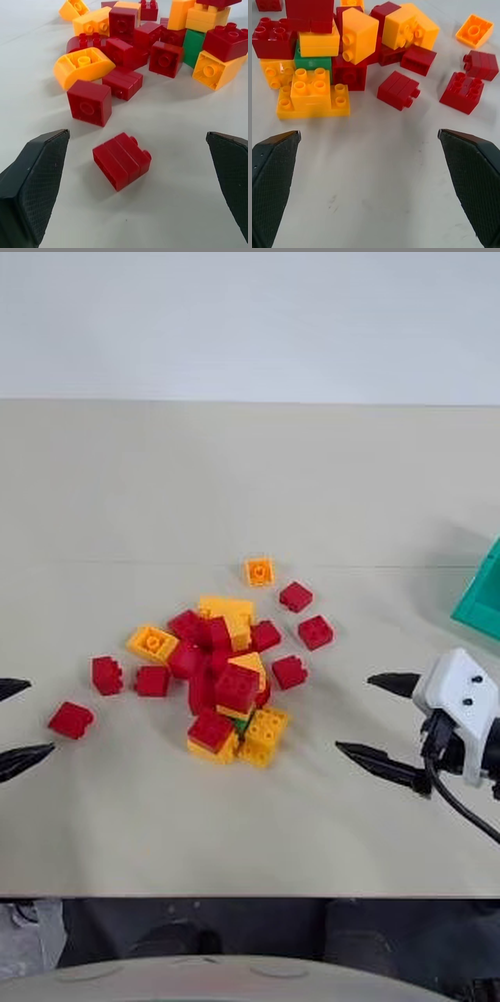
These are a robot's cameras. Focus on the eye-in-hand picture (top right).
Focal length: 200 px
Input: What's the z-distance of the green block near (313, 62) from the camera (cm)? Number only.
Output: 16
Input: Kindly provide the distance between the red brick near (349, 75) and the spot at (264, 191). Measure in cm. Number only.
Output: 14
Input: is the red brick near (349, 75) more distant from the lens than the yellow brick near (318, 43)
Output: Yes
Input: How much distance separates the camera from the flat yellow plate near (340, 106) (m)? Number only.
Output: 0.17
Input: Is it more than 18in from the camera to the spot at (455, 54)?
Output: No
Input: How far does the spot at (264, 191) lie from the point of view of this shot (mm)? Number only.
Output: 62
